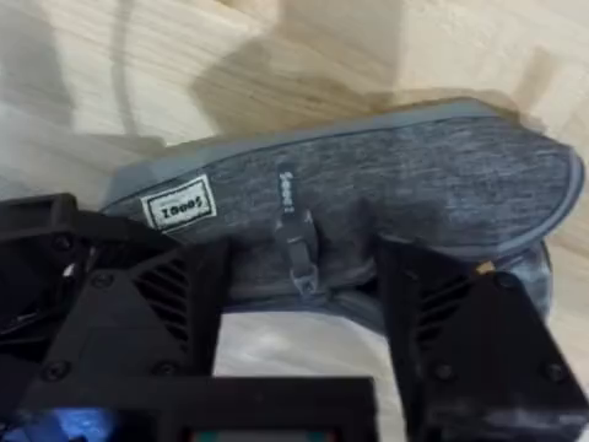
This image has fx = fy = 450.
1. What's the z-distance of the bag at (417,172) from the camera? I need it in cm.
19.8
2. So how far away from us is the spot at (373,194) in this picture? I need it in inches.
7.9
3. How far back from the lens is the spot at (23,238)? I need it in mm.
155
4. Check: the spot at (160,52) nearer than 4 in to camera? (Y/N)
N
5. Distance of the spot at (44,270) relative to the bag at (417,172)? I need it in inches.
6.0
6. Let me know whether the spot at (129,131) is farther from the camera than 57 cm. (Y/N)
N
